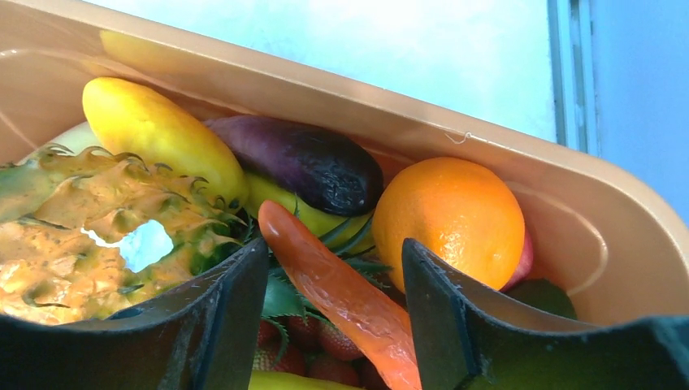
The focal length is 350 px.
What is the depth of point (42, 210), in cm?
12.7
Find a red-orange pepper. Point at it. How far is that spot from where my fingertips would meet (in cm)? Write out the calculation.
Where the fingertips would meet: at (335, 246), depth ≈ 14.9 cm
Red-orange pepper: at (341, 293), depth ≈ 14.0 cm
Ahead = object depth - fingertip depth = 14.0 - 14.9 = -0.9 cm
Right of the fingertips ≈ 0.3 cm
Down from the fingertips ≈ 1.8 cm
Distance = √(ahead² + right² + down²) = √((-0.9)² + 0.3² + 1.8²) = 2.0 cm
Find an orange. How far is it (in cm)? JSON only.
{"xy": [450, 211], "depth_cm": 15.2}
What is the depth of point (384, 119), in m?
0.150
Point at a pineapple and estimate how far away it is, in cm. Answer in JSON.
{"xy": [97, 228], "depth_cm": 13.1}
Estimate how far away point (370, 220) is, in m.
0.196
